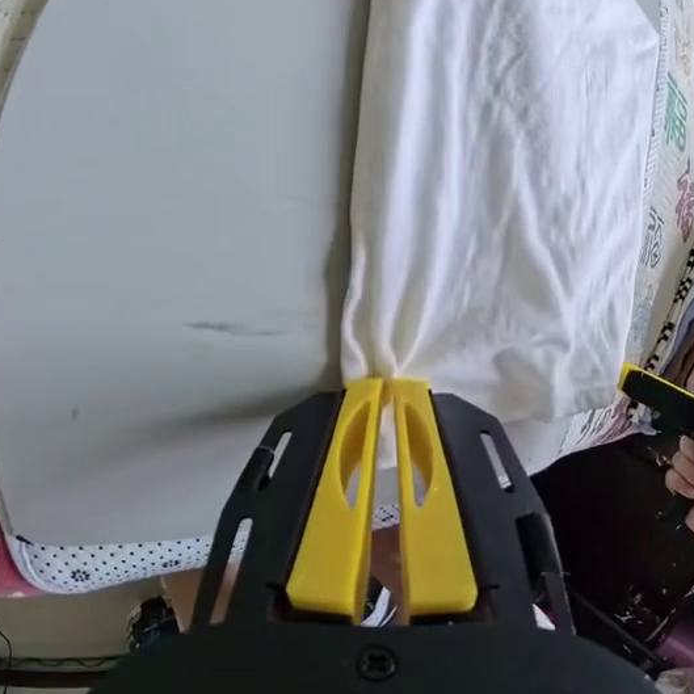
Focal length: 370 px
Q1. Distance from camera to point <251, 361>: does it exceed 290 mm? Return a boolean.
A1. False

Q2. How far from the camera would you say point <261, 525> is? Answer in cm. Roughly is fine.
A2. 7

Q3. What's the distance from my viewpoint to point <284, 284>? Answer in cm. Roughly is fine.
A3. 14

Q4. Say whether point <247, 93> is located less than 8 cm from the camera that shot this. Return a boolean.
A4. False

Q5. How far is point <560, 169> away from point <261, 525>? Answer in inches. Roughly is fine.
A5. 9

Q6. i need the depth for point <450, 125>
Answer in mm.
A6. 138

